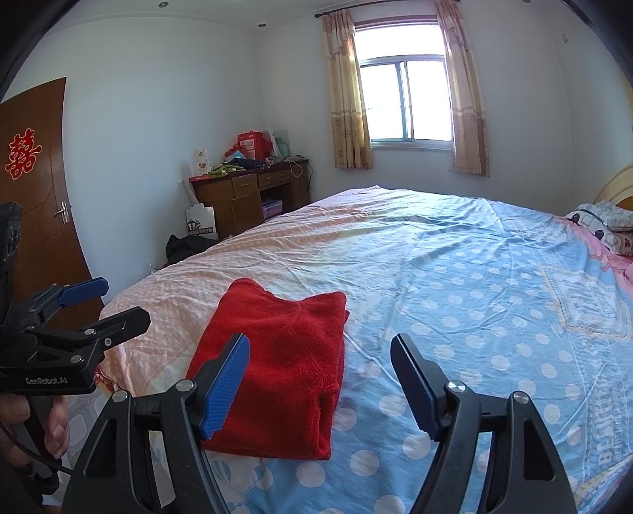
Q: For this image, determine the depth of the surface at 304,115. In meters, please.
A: 2.245 m
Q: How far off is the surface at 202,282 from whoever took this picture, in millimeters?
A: 492 mm
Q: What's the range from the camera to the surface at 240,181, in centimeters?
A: 174.1 cm
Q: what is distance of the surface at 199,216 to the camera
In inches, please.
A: 73.9 in
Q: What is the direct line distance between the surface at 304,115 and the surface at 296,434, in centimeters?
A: 278.8 cm
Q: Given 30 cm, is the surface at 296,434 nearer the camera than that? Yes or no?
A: Yes
